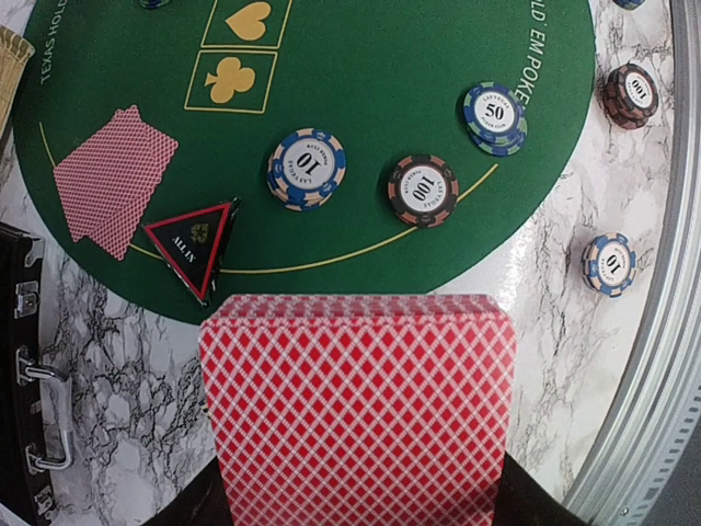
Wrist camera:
(1) which one closer to camera, pixel (94, 179) or the card deck at pixel (360, 411)? Reply in plain English.
Solution: Closer: the card deck at pixel (360, 411)
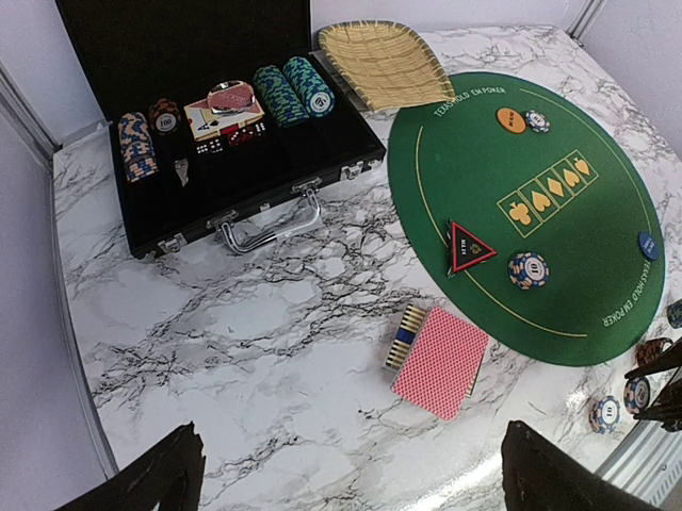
(2) which one closer to camera, pixel (231, 243) or pixel (314, 35)? Reply in plain English.
Solution: Closer: pixel (231, 243)
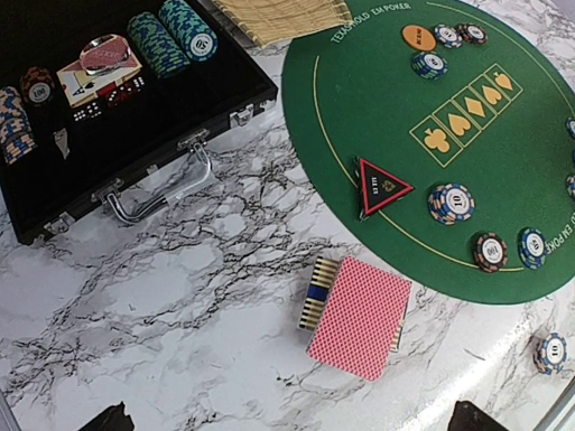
(3) which one closer to camera, the orange disc at pixel (419, 37) or pixel (498, 221)? Reply in plain English.
Solution: Closer: pixel (498, 221)
